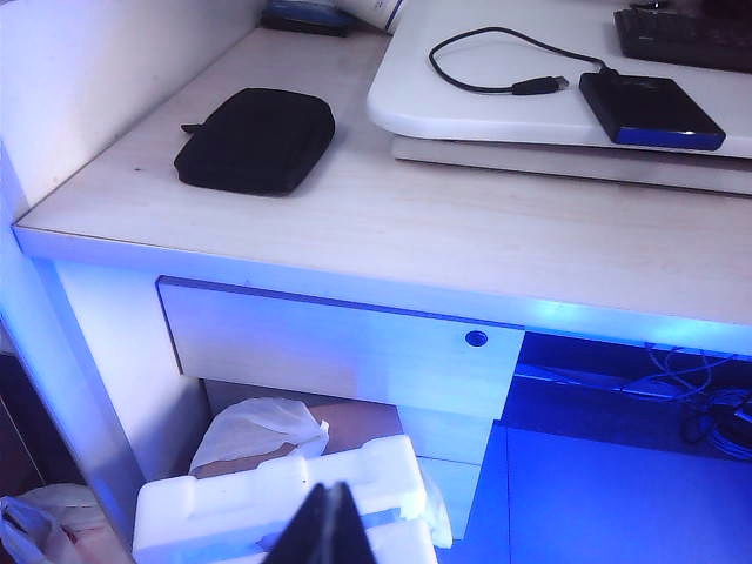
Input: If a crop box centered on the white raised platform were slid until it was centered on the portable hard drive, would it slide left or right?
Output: Right
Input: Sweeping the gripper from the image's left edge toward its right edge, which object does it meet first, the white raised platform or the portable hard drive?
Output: The white raised platform
